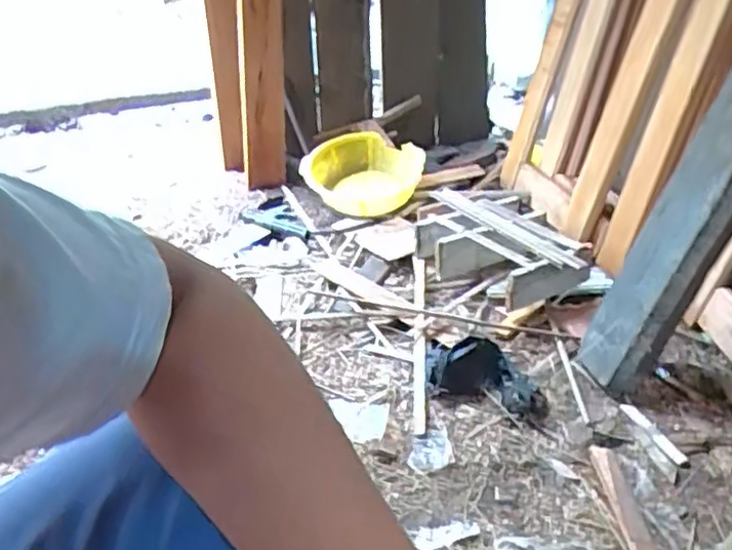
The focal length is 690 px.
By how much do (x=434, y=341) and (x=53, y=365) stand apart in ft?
3.360

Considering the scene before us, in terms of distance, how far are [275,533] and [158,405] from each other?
0.085 meters

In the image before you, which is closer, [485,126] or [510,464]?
[510,464]

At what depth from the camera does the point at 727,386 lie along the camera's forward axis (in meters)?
1.137

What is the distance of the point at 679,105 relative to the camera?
123.0cm

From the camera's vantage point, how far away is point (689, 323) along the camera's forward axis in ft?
4.164

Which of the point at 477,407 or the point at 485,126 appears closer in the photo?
the point at 477,407

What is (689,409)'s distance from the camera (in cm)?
110.2

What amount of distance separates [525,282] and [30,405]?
43.12 inches

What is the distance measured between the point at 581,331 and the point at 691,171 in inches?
13.25

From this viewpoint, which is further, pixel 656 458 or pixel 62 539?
pixel 656 458

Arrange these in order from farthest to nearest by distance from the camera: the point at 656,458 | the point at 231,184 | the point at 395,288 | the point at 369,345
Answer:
the point at 231,184
the point at 395,288
the point at 369,345
the point at 656,458

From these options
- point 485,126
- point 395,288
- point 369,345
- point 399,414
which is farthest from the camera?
point 485,126

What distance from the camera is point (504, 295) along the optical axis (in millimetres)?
1334

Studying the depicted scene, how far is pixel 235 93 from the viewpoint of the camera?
66.73 inches

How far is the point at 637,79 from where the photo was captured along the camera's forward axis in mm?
1329

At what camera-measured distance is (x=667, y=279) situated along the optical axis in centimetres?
107.2

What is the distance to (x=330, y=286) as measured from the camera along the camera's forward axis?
4.594 feet

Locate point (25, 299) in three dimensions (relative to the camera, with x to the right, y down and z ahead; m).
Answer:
(-0.132, 0.009, 0.266)

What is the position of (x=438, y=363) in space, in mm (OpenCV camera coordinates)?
(118, 145, 1120)

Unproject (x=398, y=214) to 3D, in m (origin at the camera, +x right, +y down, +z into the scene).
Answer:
(0.077, -0.143, 1.634)

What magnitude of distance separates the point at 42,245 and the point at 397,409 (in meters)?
0.898

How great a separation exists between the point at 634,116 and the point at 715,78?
0.236 meters
